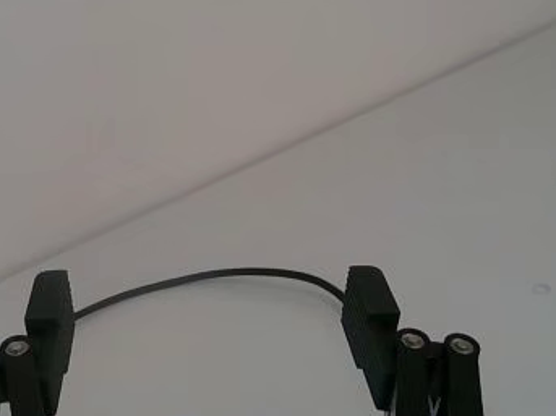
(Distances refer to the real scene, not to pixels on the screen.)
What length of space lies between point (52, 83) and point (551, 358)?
1.140 ft

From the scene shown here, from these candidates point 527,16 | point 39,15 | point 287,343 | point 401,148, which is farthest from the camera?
point 527,16

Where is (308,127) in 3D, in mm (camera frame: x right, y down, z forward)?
(27, -75, 610)

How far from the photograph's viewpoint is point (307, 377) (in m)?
0.328

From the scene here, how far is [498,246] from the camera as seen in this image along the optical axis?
389mm

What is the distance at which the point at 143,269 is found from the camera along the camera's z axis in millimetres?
435

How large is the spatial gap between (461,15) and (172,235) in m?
0.408

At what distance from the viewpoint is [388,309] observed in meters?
0.159

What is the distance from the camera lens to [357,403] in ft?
1.015

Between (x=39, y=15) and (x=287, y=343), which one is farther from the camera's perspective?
(x=39, y=15)

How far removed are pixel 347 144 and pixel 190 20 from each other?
0.541 feet

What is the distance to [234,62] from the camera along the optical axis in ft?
1.745

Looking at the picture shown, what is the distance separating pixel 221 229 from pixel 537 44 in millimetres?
445

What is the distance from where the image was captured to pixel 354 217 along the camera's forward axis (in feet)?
1.462

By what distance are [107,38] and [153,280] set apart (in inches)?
7.03

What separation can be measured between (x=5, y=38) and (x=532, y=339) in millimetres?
357

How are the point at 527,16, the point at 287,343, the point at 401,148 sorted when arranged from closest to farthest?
the point at 287,343 → the point at 401,148 → the point at 527,16

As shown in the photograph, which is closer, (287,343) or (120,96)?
(287,343)

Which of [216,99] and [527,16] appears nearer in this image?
[216,99]

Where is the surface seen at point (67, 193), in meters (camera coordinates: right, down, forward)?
(-0.160, -0.011, 0.469)

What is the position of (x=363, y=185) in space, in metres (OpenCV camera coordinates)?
(0.062, -0.016, 0.485)

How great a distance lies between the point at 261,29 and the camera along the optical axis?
0.539 m

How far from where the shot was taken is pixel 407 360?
0.148 meters
